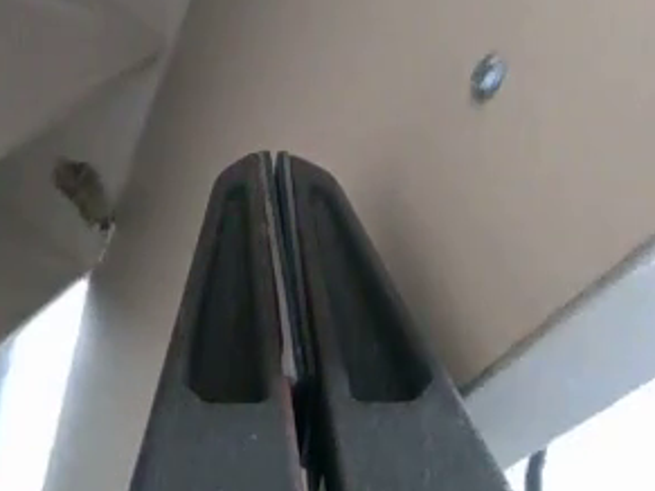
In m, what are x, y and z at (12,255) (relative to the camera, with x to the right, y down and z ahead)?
(-0.291, 0.010, 0.640)

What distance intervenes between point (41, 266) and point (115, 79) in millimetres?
262

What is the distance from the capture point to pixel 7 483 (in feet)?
2.16

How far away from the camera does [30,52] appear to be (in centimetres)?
42.9

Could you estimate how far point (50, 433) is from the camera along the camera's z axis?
689 millimetres

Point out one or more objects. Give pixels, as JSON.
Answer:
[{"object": "screw", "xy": [485, 77]}]

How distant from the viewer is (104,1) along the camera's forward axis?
1.558 feet

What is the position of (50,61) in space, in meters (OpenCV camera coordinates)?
(-0.173, -0.115, 0.433)

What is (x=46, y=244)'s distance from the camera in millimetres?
644

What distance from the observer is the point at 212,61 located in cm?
38.5

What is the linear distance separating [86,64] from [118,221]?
14.9 centimetres

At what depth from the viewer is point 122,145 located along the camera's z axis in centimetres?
53.5

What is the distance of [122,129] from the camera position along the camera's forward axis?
52.6 cm

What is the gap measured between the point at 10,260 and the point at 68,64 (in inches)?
10.56
